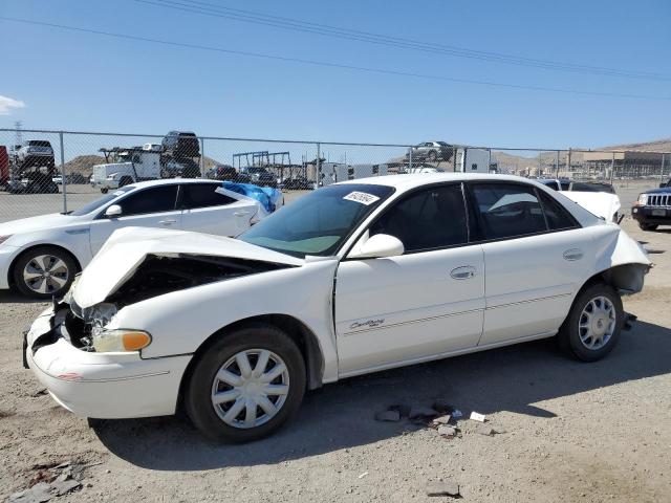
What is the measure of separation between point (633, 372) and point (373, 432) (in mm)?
2396

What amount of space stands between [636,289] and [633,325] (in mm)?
1276

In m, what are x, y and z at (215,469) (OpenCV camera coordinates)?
(-0.66, 1.20, 2.95)

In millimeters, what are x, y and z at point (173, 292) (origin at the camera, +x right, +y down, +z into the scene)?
(-907, 232, 3012)

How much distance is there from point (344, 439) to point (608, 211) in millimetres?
4692

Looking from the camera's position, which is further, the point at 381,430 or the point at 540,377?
the point at 540,377

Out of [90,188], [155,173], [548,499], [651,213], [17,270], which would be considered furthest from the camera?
[90,188]

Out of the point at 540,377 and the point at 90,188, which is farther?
the point at 90,188

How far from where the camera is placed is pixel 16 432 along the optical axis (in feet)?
11.0

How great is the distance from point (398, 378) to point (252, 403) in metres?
1.42

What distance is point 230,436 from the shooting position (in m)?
3.15

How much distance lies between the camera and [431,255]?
3715 millimetres

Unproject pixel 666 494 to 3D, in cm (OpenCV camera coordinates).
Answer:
(169, 124, 275)

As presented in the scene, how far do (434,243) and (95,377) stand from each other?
231 cm

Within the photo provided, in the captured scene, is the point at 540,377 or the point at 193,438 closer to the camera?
the point at 193,438

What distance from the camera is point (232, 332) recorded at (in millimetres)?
3100

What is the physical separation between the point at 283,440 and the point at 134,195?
17.4ft

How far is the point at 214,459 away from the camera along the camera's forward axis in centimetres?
305

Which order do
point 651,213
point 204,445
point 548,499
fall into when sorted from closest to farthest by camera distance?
1. point 548,499
2. point 204,445
3. point 651,213

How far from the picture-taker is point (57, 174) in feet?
50.5

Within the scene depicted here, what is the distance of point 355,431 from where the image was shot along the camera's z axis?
11.1 ft

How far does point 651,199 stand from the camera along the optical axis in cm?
1367

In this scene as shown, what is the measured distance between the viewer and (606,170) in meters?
29.8
